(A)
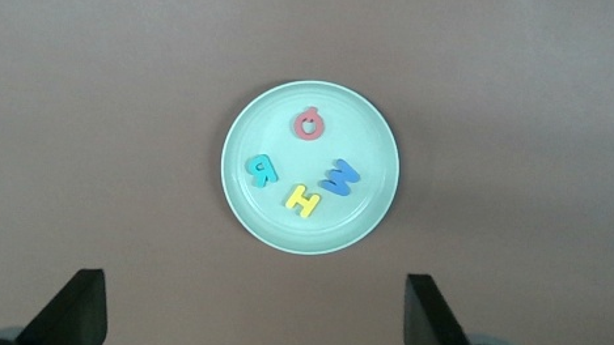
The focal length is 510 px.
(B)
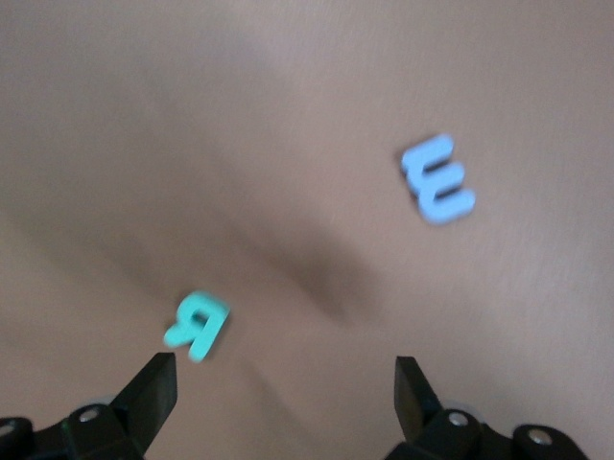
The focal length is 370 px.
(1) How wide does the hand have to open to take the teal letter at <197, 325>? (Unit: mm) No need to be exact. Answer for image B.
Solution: 25mm
